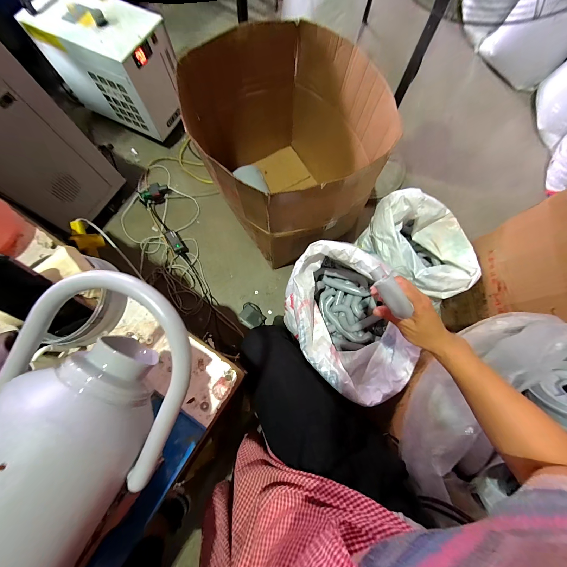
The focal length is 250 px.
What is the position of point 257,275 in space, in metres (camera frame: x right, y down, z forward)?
(-0.122, -0.038, 1.207)

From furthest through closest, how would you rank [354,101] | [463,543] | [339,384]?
[354,101], [339,384], [463,543]

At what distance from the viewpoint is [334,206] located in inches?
31.56

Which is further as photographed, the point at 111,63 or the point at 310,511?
the point at 111,63

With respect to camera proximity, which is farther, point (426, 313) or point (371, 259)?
point (371, 259)

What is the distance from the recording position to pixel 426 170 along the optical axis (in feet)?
5.153

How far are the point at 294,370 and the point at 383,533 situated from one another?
0.294m

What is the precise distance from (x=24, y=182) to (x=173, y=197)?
533 millimetres

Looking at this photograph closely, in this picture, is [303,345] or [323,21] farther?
[323,21]

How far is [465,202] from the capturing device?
4.792 feet

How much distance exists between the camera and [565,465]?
11.96 inches

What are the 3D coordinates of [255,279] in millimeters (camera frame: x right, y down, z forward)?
(-133, -19, 1203)

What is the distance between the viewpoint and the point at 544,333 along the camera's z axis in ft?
1.676

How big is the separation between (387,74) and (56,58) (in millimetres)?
1911

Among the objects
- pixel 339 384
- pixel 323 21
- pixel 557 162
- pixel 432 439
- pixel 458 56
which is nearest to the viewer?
pixel 432 439

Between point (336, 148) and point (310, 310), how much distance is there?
77.8 centimetres

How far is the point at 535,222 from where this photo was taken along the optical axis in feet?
2.441

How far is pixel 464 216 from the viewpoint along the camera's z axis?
4.881ft

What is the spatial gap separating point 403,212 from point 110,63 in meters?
1.235

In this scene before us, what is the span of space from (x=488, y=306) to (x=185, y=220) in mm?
1324

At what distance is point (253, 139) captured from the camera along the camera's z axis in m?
1.250

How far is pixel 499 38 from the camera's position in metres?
1.510

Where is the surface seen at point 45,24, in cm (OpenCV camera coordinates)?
(-92.6, -100.7, 98.4)
